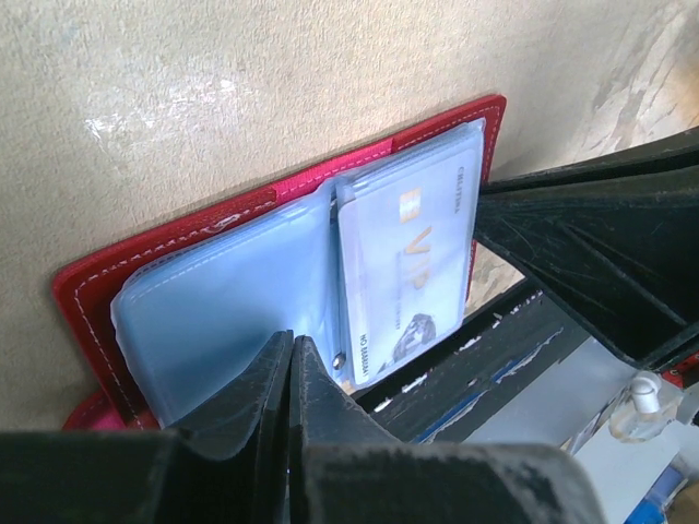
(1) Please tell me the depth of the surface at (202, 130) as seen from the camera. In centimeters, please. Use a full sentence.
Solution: The camera sees the surface at (202, 130) at a depth of 10.6 cm.
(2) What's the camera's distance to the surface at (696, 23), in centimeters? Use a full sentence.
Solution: From where the picture was taken, the surface at (696, 23) is about 26.8 cm away.
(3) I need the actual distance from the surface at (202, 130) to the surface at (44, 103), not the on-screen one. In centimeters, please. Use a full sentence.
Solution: The surface at (202, 130) and the surface at (44, 103) sit about 3.3 cm from each other.
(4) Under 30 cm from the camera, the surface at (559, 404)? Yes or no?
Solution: no
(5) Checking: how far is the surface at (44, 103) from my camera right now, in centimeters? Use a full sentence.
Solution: From the viewpoint of this photo, the surface at (44, 103) is 8.3 cm away.
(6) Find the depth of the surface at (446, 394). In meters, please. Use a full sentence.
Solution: From the viewpoint of this photo, the surface at (446, 394) is 0.286 m away.
